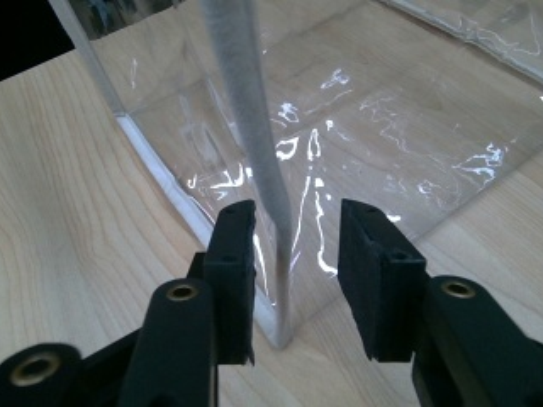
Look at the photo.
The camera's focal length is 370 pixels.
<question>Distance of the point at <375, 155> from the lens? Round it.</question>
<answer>23 centimeters</answer>
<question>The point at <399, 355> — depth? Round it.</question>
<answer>8 centimeters</answer>
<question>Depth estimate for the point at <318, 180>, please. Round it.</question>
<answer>22 centimeters</answer>
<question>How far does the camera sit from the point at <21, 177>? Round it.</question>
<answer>25 centimeters</answer>
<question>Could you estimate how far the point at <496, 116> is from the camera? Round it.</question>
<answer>24 centimeters</answer>
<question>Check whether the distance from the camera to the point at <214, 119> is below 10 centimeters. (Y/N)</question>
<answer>N</answer>
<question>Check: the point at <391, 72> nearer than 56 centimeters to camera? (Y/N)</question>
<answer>Y</answer>
